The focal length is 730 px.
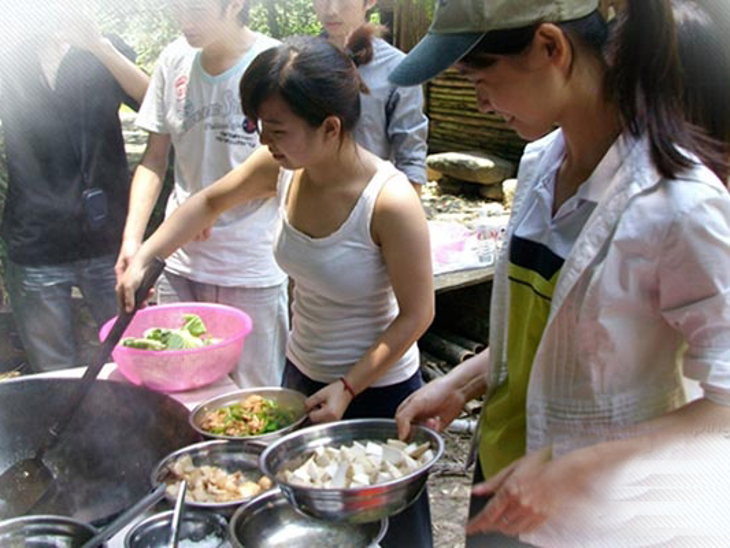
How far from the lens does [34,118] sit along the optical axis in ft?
9.30

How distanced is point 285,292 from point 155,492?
1692mm

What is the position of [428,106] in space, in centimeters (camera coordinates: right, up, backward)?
(74, 198, -856)

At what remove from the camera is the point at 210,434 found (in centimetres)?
159

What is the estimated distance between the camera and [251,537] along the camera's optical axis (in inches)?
50.5

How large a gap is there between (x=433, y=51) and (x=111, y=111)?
2.12m

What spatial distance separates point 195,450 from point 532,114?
0.96 metres

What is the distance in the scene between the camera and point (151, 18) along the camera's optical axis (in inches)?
138

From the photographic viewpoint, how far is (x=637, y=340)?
104cm

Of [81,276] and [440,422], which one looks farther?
[81,276]

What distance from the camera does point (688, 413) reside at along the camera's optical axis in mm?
978

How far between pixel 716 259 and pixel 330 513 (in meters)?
0.72

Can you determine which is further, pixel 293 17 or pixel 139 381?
pixel 293 17

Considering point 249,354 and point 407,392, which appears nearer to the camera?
point 407,392

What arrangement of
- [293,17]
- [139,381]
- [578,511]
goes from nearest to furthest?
[578,511]
[139,381]
[293,17]

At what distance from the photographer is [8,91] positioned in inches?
109

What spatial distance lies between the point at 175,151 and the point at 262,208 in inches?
17.1

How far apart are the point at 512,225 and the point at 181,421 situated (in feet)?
2.86

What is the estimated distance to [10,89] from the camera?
9.13 feet

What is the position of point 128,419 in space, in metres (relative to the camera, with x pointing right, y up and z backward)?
(-0.56, -0.35, -1.74)

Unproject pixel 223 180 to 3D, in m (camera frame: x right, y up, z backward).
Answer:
(-0.43, 0.28, -2.20)

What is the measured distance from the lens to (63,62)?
2.81 m

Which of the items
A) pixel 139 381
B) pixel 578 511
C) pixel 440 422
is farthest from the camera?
pixel 139 381
